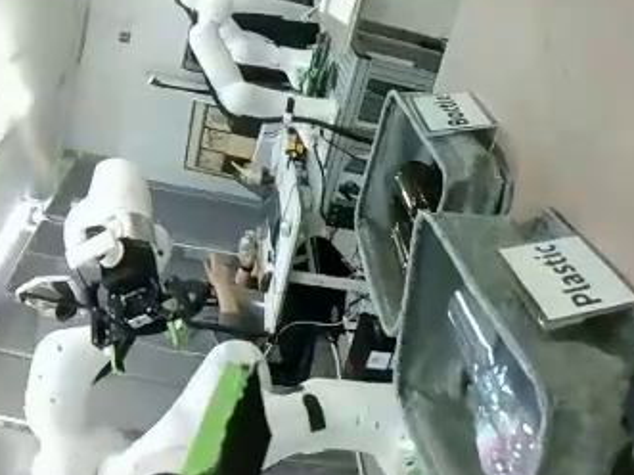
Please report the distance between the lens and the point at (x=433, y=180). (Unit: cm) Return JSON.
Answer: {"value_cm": 89.8}
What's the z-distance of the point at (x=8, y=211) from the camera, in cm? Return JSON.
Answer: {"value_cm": 489.0}
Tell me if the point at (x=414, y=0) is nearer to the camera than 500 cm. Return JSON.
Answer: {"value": true}
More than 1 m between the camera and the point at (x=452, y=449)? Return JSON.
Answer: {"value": false}
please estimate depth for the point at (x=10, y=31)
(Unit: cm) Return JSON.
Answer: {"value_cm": 403.9}
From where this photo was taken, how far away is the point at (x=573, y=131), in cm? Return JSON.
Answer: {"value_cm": 59.1}
